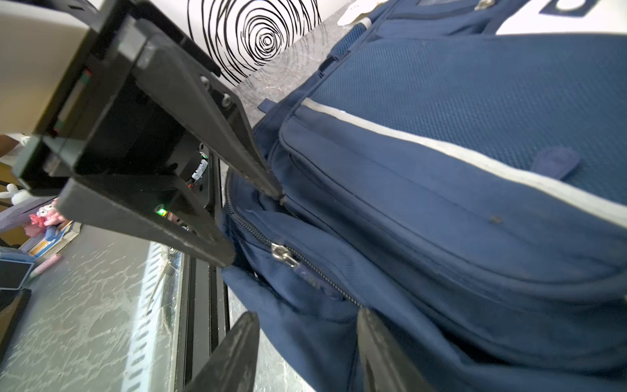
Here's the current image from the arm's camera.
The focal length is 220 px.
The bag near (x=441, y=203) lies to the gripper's right.
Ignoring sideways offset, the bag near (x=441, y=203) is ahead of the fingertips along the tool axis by 25 mm.
